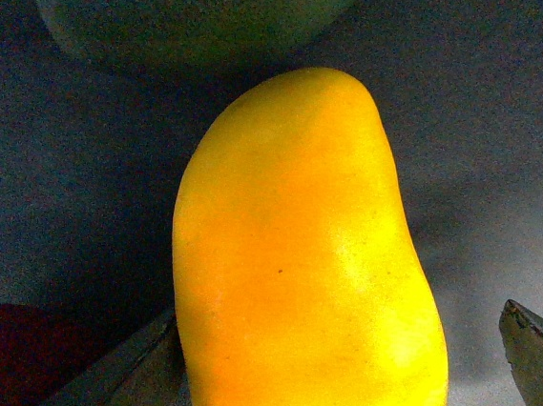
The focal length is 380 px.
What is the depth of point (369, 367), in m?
0.072
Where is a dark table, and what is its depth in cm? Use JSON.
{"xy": [533, 182], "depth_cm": 12.1}
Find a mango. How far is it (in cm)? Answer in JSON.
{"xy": [305, 275], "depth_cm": 7.1}
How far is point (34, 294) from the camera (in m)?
0.123
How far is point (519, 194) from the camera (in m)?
0.121
